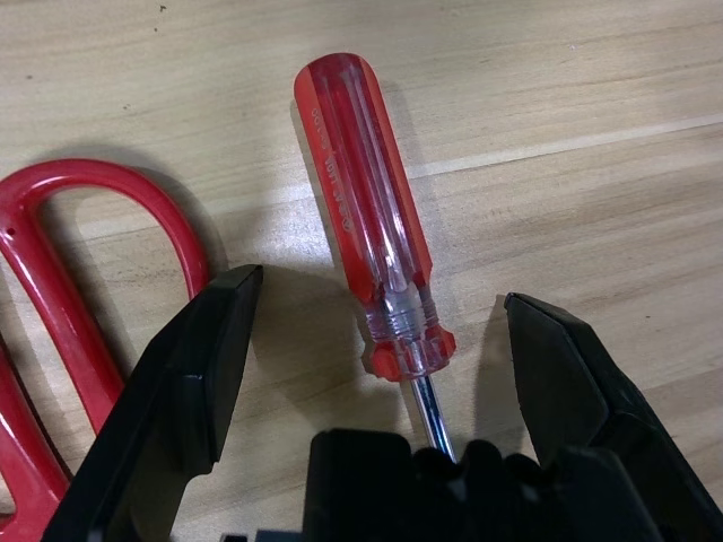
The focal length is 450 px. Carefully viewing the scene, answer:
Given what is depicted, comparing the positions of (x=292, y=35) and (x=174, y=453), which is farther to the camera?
(x=292, y=35)

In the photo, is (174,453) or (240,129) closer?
(174,453)

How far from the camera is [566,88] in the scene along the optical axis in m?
0.141

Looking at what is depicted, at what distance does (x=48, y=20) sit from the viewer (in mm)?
136

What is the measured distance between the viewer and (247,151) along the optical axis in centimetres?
13.6

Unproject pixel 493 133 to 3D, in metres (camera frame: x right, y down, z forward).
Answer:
(0.043, -0.044, 0.139)

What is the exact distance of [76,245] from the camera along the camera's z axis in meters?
0.132

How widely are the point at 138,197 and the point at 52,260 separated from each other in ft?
0.098

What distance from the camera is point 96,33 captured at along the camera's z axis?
0.449ft

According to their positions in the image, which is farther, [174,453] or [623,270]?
[623,270]

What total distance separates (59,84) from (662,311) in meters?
0.198

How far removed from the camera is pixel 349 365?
0.132 metres

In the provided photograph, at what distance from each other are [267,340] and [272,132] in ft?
0.208

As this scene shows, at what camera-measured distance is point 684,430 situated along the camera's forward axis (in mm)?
134

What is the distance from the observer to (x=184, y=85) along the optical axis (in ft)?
0.449

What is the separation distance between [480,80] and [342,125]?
0.183ft

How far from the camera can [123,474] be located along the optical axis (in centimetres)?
6.1

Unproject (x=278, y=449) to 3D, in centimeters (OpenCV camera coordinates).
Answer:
(-2.3, 5.1, 12.8)

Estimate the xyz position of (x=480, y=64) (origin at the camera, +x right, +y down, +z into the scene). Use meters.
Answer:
(0.039, -0.067, 0.141)

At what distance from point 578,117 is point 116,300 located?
15.3cm

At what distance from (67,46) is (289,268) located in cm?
9.7
